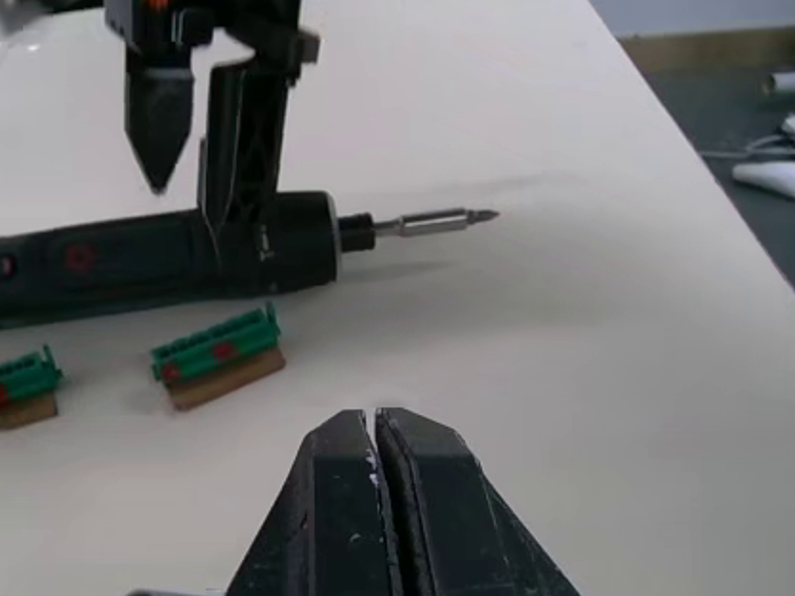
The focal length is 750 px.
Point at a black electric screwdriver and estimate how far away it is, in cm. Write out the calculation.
Location: (151, 261)
Edges: (190, 209), (204, 297)
Span in pixels = √((204 − 190)² + (297 − 209)²) = 89 px
Real span ≈ 3.5 cm
Depth = focal length × real span / span in pixels = 750 × 3.5 / 89 = 29.5 cm
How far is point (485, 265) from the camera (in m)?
0.314
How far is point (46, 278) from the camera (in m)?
0.293
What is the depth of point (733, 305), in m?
0.284
